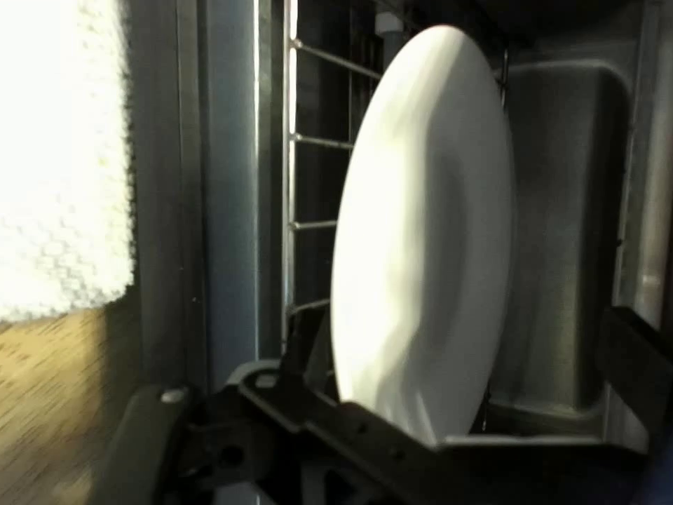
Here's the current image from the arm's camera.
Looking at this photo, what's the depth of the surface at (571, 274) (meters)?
0.354 m.
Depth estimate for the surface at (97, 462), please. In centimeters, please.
19.5 cm.
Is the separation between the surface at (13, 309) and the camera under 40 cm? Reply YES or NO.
YES.
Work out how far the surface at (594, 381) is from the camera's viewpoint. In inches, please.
13.5 in.
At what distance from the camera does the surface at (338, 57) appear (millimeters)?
258 mm.
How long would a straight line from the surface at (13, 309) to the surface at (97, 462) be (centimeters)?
7.7 cm.
